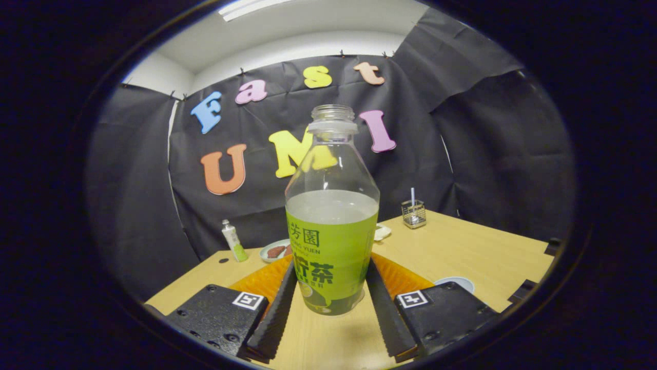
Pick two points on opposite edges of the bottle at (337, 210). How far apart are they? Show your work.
Physical size ≈ 5.9 cm
Edge pixels: (286, 210), (378, 210)
Size in the image = 378 − 286 = 92 px
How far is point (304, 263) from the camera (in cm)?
10.4
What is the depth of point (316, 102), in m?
0.85
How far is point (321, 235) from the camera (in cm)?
9.4
